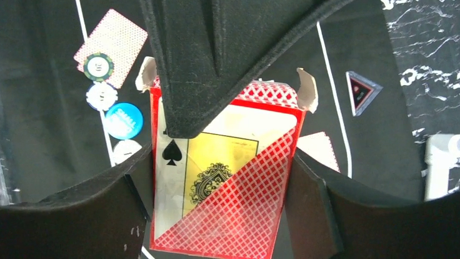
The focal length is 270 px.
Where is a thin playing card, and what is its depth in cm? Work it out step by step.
Location: (116, 39)
Opposite edges: (89, 36), (134, 61)
Size in the image = sqrt((134 - 89)^2 + (61 - 36)^2) = 51 px
Actual size ≈ 7.0 cm
Distance from the camera = focal length * actual size / size in the image = 270 * 7.0 / 51 = 37.1 cm
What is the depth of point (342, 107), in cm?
42.5
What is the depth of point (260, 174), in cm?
12.0
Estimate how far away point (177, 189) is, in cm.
12.4
